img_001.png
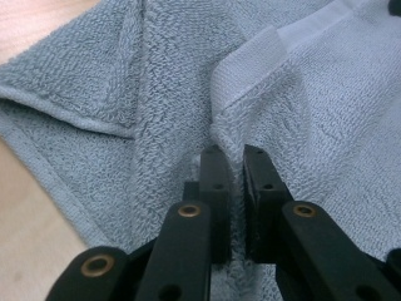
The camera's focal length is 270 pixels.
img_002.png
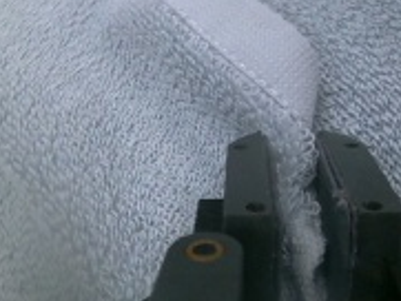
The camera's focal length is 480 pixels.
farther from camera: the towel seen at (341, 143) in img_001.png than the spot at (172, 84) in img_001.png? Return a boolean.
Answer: true
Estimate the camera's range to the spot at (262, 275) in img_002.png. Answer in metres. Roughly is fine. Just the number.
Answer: 0.07
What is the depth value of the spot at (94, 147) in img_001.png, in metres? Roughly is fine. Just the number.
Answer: 0.10
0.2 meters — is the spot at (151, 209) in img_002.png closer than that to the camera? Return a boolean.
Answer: true
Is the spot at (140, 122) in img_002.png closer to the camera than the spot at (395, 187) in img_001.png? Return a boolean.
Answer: true
